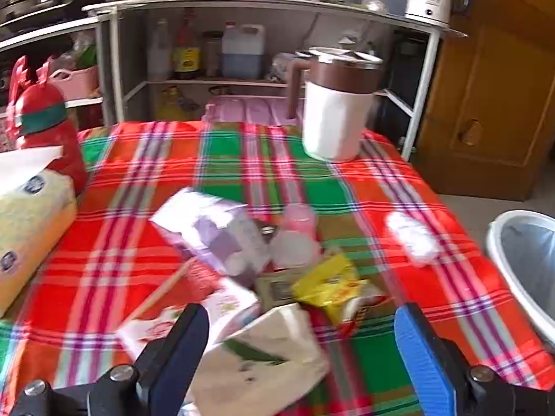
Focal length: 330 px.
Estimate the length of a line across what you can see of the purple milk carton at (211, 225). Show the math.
Real span: about 8.2 cm
Edges: (169, 198), (268, 261)
Span in the image = sqrt((268 - 169)^2 + (261 - 198)^2) = 117 px
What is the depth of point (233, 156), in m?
0.390
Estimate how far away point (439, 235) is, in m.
0.309
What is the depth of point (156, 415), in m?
0.062
